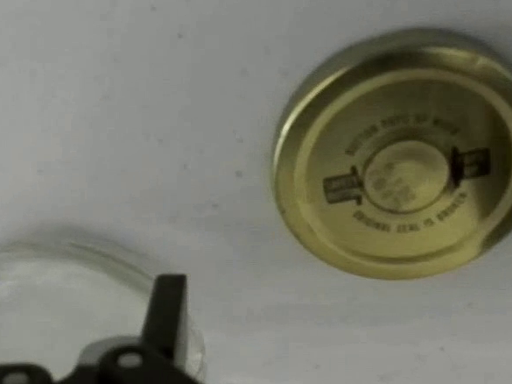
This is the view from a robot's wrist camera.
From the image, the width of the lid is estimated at 0.067 m.
